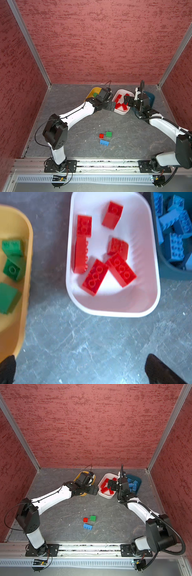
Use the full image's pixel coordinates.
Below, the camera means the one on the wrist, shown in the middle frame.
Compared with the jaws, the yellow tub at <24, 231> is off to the left.
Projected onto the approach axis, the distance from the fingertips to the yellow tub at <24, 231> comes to 205 millimeters.
